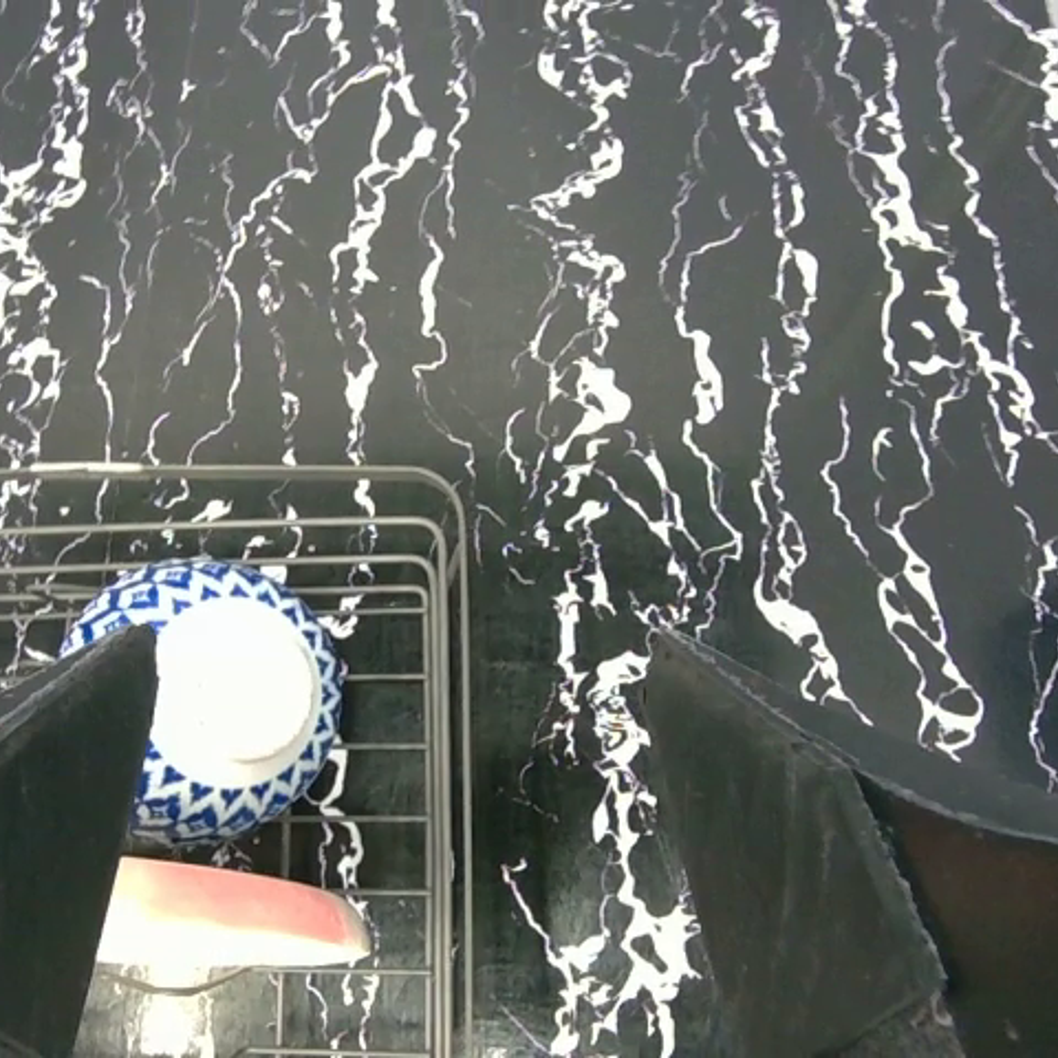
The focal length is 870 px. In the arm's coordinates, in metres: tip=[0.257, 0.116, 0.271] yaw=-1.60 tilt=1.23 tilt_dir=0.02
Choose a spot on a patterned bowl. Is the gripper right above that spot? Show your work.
Patterned bowl: at (247, 662)
Going straight down, the gripper lands at: (481, 778)
Error right in the picture ≈ -0.076 m
Error up in the picture ≈ 0.033 m
Picture right, in the arm's axes = (cos(yaw), sin(yaw)) = (cos(-1.60), sin(-1.60)) = (-0.029, -1.000)
Picture up, in the arm's axes = (-sin(yaw), cos(yaw)) = (1.000, -0.029)
Move = error right × picture right + error up × picture up = -0.076 × (-0.029, -1.000) + 0.033 × (1.000, -0.029) = (0.035, 0.075) m
Target = tip + move = (0.257, 0.116) + (0.035, 0.075) = (0.292, 0.191) m
Distance to move = √(0.035² + 0.075²) = 0.083 m
Lined up (within 0.02 m)? 0.083 ≥ 0.02, so no
